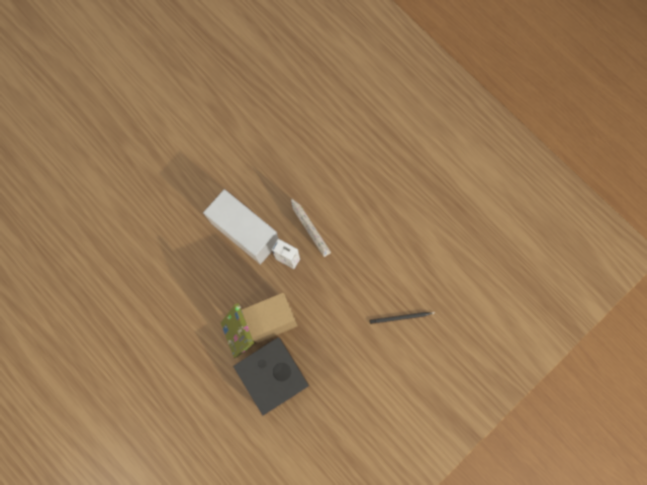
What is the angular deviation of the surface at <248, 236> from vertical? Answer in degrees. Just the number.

90

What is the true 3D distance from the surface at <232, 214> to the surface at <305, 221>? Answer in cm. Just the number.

11.9

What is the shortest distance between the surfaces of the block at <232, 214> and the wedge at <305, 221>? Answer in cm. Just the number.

5.0

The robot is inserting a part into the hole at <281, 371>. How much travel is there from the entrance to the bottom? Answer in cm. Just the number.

1.3

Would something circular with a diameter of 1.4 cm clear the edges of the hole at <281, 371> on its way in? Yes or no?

yes

